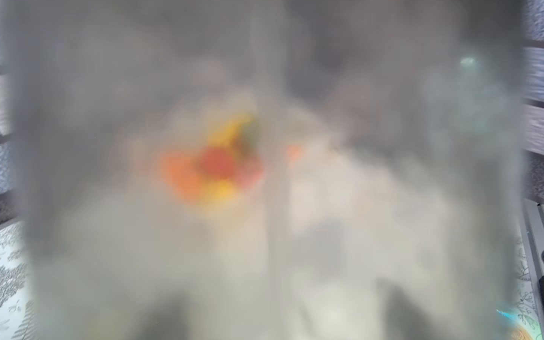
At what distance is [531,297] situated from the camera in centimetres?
35.3

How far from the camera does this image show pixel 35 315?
0.27 metres

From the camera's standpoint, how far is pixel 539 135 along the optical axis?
0.46m

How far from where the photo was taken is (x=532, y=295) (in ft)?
1.17

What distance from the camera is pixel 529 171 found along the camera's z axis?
1.608ft

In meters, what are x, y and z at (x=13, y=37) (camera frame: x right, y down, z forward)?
(-0.332, -0.161, 0.331)

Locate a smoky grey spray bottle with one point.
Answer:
(261, 125)

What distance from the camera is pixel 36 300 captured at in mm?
272

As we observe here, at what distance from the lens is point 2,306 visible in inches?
13.03

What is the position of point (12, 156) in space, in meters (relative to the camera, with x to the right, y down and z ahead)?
(-0.326, -0.018, 0.333)

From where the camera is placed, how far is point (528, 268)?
38.7 cm
